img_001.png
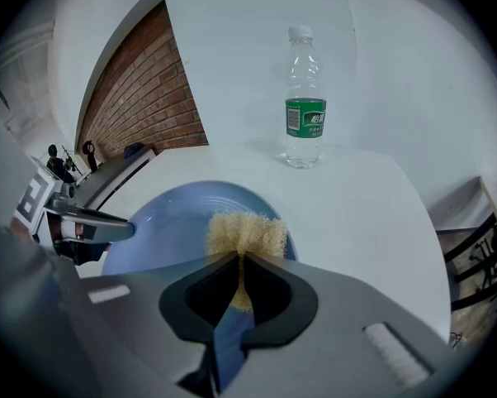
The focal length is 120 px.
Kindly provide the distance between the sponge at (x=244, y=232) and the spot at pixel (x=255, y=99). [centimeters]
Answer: Approximately 30 centimeters
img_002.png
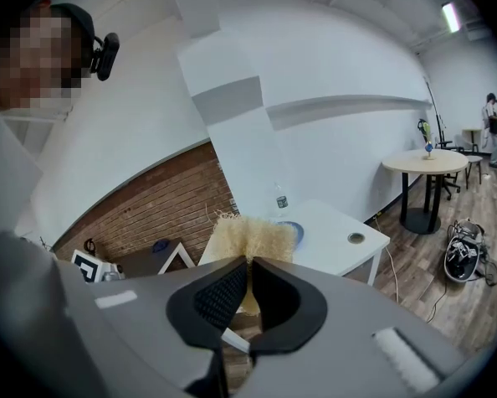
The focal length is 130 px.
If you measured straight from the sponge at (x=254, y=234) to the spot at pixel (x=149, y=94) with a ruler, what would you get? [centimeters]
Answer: Approximately 129 centimeters
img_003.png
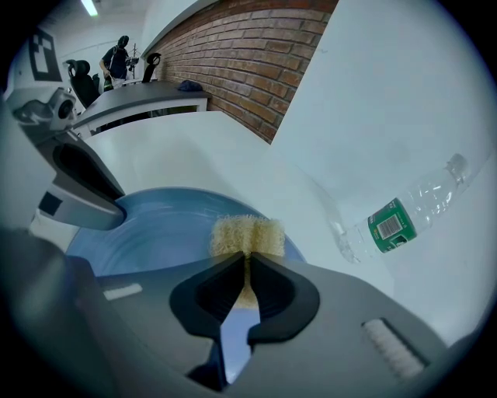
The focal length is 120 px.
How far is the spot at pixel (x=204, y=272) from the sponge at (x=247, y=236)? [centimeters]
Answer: Approximately 6 centimeters
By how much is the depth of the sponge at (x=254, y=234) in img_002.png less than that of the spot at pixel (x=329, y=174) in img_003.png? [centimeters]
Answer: 12 centimeters
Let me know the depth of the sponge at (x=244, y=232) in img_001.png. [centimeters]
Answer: Approximately 12 centimeters
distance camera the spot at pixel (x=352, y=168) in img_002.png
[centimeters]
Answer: Approximately 106 centimeters
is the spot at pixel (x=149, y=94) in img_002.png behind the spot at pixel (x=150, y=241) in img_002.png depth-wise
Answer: No
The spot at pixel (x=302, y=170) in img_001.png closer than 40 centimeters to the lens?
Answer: Yes
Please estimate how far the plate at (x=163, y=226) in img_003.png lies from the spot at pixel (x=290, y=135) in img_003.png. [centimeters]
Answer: Approximately 31 centimeters
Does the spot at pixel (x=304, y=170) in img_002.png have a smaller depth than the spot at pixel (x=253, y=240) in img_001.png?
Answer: No
